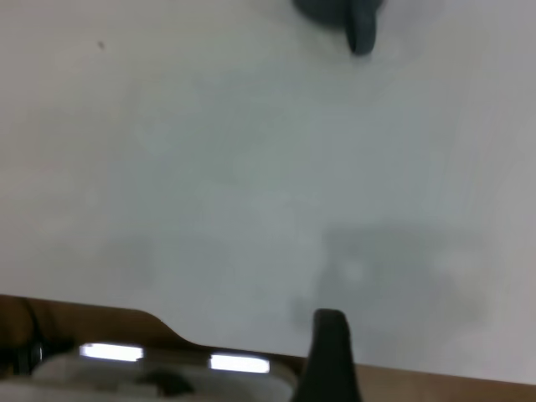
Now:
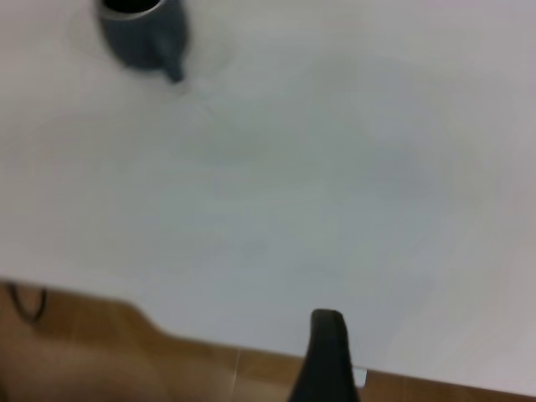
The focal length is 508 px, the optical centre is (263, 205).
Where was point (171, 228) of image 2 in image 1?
[185, 228]
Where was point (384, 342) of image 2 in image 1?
[423, 340]
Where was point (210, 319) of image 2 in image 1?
[236, 325]
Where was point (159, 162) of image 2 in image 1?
[164, 152]
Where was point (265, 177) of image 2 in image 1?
[285, 162]
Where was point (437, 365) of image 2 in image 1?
[480, 362]
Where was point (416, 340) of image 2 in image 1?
[458, 336]
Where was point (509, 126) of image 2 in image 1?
out of view
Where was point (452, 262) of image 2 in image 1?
[500, 248]
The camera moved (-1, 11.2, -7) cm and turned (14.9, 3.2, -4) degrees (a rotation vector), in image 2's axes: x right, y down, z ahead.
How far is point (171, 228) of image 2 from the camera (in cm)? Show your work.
Same point in image 1: (185, 228)
Lens distortion: small
Without the rotation = (185, 228) rotated by (-14.9, -3.2, 4) degrees = (145, 359)
Disparity in y = 359 - 228 = 131 px
Pixels from centre = 359 - 205 = 154 px
Depth = (focal length * move down - pixels from centre * move ahead) / disparity = (508 * 11.2 - 154 * (-7)) / 131 = (5689.6 - (-1078)) / 131 = 6767.6 / 131 = 51.7 cm
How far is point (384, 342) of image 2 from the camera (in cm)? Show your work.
Same point in image 1: (423, 340)
Lens distortion: small
Without the rotation = (423, 340) rotated by (-14.9, -3.2, 4) degrees = (393, 503)
Disparity in y = 503 - 342 = 161 px
Pixels from centre = 503 - 205 = 298 px
Depth = (focal length * move down - pixels from centre * move ahead) / disparity = (508 * 11.2 - 298 * (-7)) / 161 = (5689.6 - (-2086)) / 161 = 7775.6 / 161 = 48.3 cm
